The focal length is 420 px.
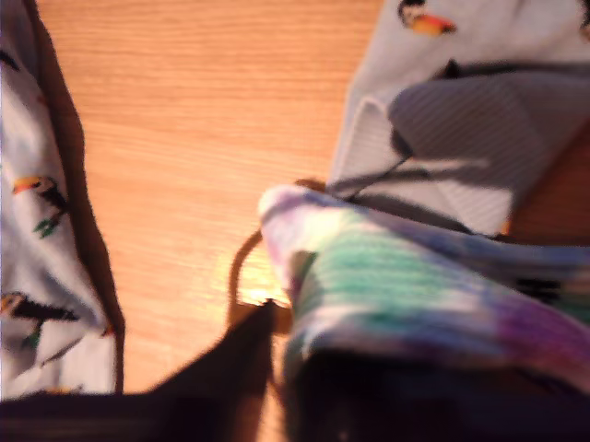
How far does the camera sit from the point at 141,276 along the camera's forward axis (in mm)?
169

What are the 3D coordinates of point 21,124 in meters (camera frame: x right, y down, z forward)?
(-0.110, -0.039, 0.164)

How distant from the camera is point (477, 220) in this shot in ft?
0.44

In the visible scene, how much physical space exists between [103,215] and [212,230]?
4.8cm

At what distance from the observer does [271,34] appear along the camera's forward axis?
0.16m

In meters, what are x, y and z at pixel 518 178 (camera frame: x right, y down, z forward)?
(0.066, -0.014, 0.127)

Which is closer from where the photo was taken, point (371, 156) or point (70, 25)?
point (371, 156)

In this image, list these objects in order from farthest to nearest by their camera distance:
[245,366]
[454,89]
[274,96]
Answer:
[274,96] > [454,89] > [245,366]

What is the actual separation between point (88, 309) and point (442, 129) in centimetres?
14.9

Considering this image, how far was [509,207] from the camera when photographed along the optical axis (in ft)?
0.44

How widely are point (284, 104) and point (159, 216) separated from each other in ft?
0.22

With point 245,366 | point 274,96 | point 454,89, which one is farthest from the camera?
point 274,96

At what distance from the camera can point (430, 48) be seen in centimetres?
12.7

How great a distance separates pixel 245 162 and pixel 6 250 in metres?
0.10

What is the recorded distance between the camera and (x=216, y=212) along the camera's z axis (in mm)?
162

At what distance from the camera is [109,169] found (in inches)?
6.73

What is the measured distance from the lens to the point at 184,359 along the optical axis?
0.17 metres

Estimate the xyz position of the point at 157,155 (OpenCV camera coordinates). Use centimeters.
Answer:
(-5.7, -2.7, 16.7)

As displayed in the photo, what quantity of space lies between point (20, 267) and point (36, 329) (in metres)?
0.03

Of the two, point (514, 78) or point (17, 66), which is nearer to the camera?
point (514, 78)

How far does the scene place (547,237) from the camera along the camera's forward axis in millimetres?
139

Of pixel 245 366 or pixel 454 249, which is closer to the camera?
pixel 245 366

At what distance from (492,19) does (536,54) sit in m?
0.02
